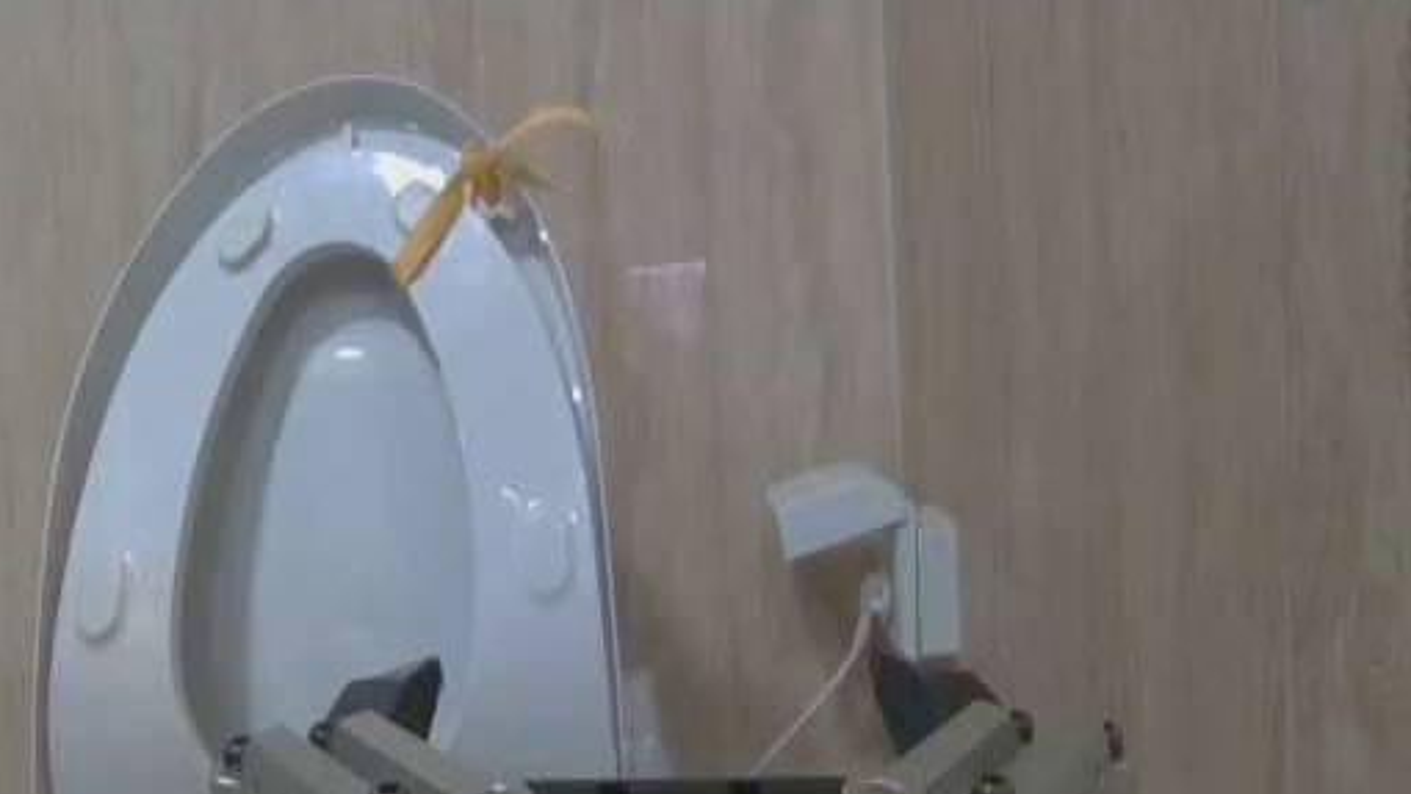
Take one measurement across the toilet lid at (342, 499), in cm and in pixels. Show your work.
Physical size ≈ 38.0 cm
Opposite edges: (47, 523), (598, 480)
Size in the image = √((598 − 47)² + (523 − 480)²) = 553 px
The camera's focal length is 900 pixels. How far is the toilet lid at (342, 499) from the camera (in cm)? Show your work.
Distance = focal length × physical size ÷ size in the image = 900 × 38.0 ÷ 553 = 61.8 cm
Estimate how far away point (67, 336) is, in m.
0.956
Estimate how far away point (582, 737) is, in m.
0.578
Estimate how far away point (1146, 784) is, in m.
0.524
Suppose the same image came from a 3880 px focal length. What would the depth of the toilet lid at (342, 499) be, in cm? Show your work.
Distance = focal length × physical size ÷ size in the image = 3880 × 38.0 ÷ 553 = 266.6 cm
